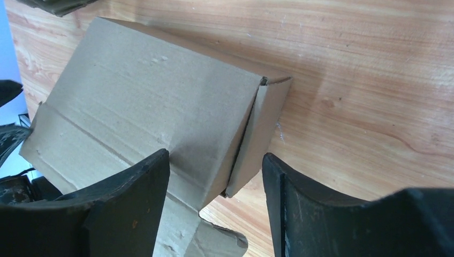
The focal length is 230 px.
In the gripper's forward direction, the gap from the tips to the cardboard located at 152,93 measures 4 centimeters.
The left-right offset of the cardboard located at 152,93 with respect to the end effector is 4 centimeters to the left.
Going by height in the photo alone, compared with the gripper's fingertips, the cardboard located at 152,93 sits higher.
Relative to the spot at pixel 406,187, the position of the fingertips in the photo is higher.
